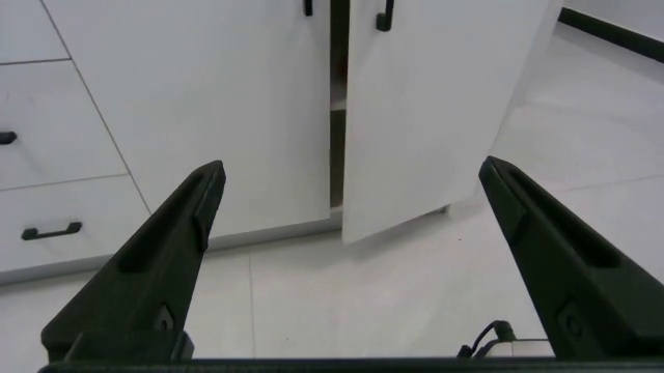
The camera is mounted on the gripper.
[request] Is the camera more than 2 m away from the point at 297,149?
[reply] no
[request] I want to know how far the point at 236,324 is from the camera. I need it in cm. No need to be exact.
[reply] roughly 74 cm
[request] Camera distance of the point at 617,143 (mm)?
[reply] roughly 1263 mm
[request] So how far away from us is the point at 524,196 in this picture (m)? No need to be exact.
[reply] roughly 0.11 m
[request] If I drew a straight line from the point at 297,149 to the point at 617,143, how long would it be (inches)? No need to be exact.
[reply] roughly 51 in
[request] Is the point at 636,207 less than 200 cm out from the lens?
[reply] yes
